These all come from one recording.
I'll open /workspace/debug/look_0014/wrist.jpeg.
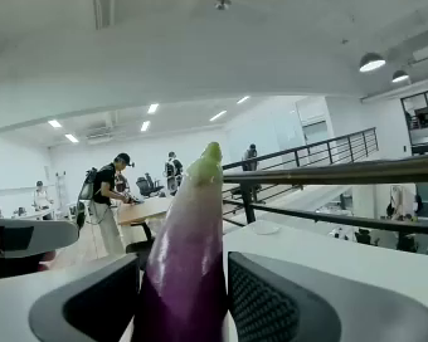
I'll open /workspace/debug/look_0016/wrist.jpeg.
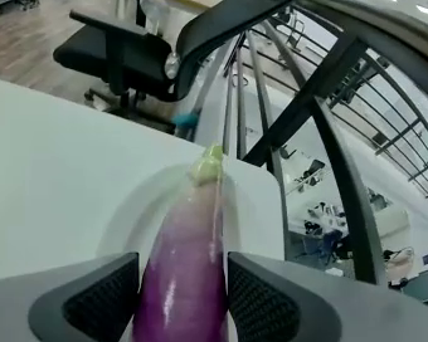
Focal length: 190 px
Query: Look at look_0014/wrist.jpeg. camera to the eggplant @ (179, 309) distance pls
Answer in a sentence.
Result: Its depth is about 0.07 meters.
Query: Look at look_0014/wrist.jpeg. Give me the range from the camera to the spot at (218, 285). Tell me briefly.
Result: 0.09 meters, roughly.
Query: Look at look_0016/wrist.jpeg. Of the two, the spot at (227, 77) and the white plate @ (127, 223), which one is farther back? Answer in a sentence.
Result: The spot at (227, 77) sits farther back.
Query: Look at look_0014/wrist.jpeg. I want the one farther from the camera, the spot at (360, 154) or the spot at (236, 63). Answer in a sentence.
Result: The spot at (360, 154) is the farther one.
